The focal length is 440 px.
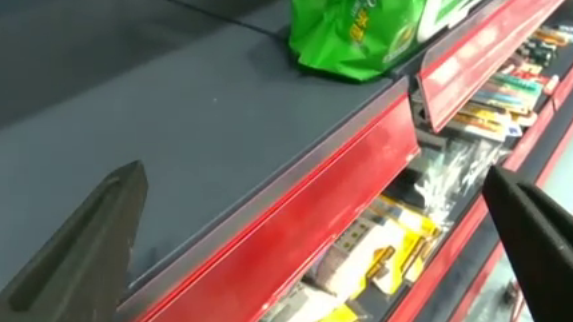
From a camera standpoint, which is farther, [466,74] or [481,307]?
[481,307]

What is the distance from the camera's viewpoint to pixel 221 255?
177 mm

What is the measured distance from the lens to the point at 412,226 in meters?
0.658

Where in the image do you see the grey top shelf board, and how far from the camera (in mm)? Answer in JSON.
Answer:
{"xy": [126, 124], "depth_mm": 238}

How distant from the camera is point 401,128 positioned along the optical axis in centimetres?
26.4

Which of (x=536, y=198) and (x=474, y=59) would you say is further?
(x=474, y=59)

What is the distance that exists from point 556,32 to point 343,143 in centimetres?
129.6

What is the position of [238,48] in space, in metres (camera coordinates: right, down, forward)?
(-0.033, -0.075, 0.306)

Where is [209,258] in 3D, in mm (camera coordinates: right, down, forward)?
(-31, 39, 173)

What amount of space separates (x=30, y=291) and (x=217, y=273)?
0.316ft

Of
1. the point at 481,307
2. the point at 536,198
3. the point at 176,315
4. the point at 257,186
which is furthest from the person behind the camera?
the point at 481,307

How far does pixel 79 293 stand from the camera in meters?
0.086

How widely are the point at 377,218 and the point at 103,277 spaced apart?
0.602 meters

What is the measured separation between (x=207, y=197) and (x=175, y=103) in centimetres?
8.2

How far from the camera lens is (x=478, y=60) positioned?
1.065ft

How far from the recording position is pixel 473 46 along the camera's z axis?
1.044 feet

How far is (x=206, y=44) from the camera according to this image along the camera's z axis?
0.313 m

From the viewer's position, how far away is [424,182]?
734 millimetres
